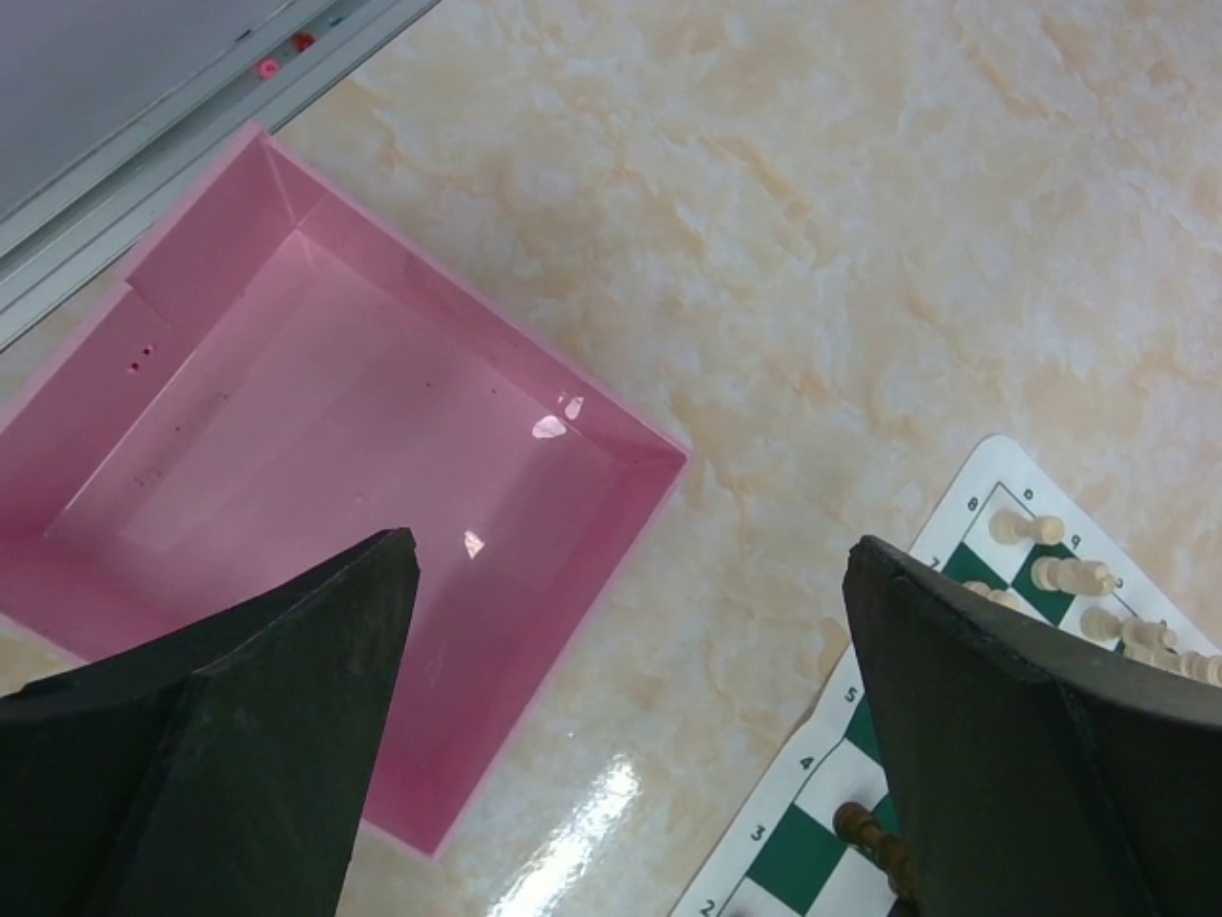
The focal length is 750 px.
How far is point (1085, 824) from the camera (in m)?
0.070
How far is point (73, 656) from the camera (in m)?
0.195
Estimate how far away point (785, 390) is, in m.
0.338
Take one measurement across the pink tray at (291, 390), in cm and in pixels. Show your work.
Physical size ≈ 16.4 cm
Edges: (74, 334), (559, 649)
Size in pixels = √((559 - 74)² + (649 - 334)²) = 578 px
